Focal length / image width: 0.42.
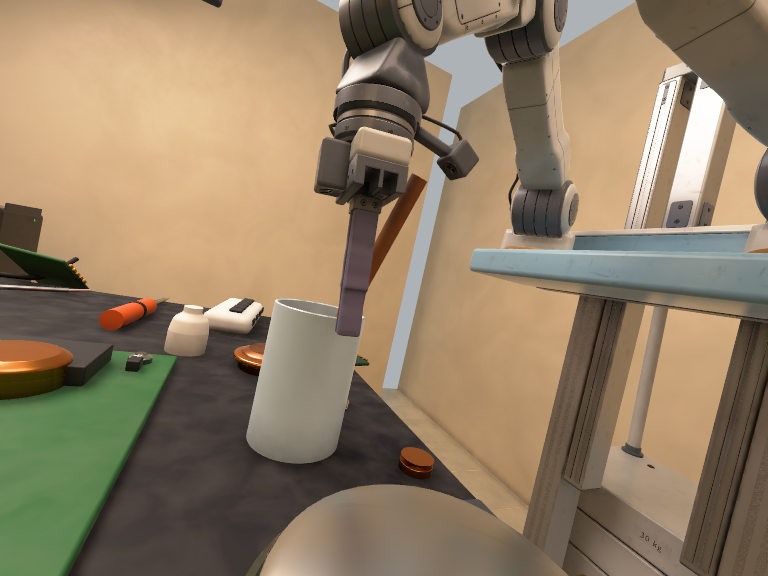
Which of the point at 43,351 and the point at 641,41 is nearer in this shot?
the point at 43,351

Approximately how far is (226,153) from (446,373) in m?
2.04

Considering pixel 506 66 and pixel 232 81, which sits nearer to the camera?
pixel 506 66

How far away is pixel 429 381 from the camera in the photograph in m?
2.63

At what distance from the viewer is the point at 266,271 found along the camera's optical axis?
218.5 cm

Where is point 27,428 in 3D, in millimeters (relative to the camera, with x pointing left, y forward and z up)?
(288, 274, -113)

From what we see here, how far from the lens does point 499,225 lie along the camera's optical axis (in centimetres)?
224.8

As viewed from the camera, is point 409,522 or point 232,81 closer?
point 409,522

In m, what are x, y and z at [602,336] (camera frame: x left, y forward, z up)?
(-0.435, 0.674, -0.096)

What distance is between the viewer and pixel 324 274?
92.07 inches

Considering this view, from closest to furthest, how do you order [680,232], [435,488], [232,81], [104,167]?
[435,488]
[680,232]
[104,167]
[232,81]

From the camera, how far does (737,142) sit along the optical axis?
121.5 centimetres

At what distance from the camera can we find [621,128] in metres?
1.61

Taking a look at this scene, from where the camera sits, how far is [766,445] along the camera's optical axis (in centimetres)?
45.4

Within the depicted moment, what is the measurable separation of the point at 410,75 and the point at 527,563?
0.29 metres

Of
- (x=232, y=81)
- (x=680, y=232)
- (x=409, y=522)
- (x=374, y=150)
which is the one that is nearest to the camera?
(x=409, y=522)

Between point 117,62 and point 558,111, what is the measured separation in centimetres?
226.1

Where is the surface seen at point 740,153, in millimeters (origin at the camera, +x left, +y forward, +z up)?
(-1264, 1201, 477)

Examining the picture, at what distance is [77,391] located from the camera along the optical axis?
1.134 feet

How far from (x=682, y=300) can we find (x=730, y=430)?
237mm

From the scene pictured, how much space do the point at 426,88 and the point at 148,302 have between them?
2.384 ft

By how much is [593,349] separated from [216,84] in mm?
2289

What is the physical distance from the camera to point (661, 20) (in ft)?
0.95
